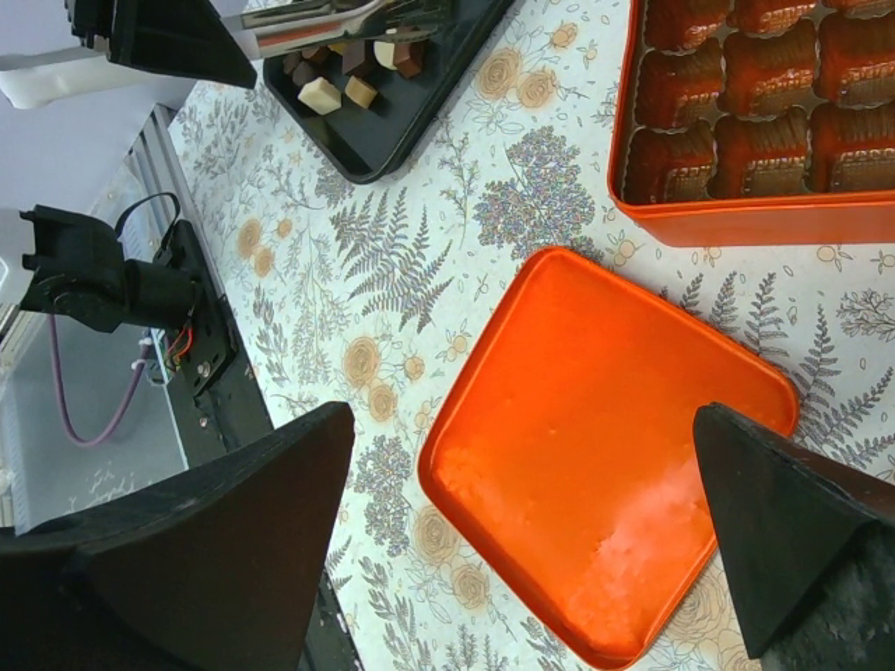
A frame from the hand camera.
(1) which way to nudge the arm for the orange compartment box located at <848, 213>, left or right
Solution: right
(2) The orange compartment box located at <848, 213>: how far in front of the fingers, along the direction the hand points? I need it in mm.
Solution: 123 millimeters
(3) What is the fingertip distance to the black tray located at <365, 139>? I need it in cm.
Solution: 42.6 centimeters
